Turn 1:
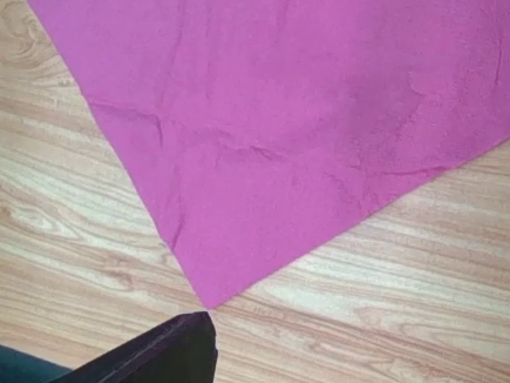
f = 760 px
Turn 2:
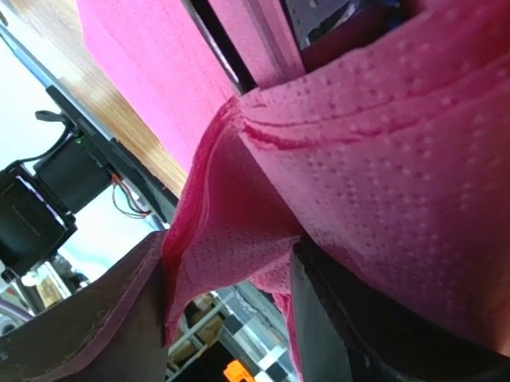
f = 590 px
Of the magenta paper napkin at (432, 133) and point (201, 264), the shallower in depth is the magenta paper napkin at (432, 133).
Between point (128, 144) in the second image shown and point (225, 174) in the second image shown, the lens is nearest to point (225, 174) in the second image shown.
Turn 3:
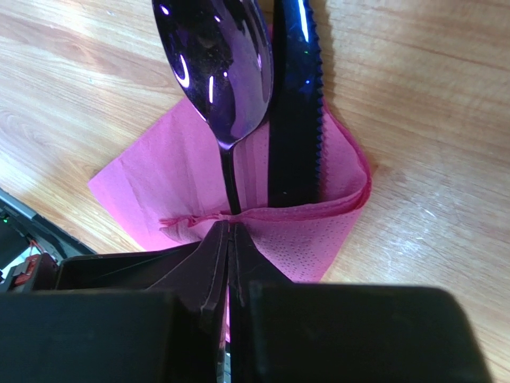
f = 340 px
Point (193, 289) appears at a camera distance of 77 mm.
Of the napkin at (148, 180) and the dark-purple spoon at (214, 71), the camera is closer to the dark-purple spoon.
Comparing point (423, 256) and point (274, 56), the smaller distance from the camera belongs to point (274, 56).
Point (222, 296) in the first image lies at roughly 365 mm from the camera.
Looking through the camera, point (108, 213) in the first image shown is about 390 mm away.
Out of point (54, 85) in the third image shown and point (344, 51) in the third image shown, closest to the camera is point (344, 51) in the third image shown.
